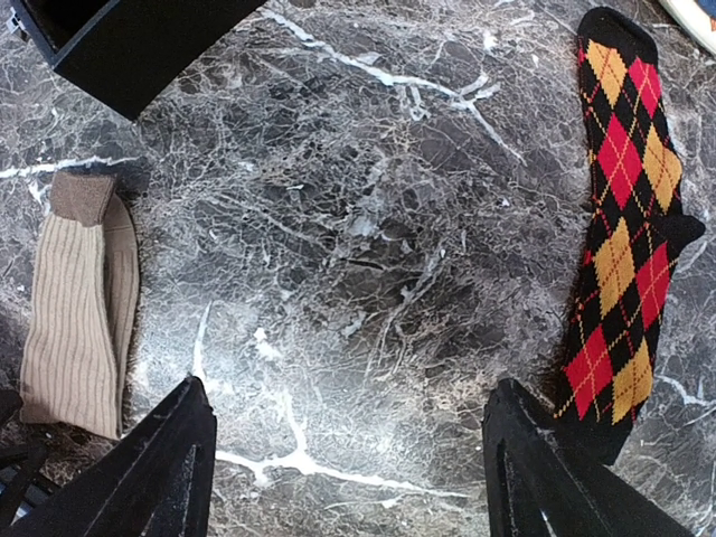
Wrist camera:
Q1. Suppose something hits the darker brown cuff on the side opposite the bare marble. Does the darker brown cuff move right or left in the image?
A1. Right

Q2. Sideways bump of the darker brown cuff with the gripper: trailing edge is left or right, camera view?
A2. Right

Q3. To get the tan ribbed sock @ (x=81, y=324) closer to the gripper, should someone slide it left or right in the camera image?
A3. Right

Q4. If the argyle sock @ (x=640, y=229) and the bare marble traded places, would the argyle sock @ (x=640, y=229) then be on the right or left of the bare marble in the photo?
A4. Left

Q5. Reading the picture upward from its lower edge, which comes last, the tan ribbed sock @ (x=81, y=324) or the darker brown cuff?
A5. The darker brown cuff

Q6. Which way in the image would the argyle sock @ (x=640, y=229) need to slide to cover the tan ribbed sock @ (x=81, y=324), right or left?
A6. Left

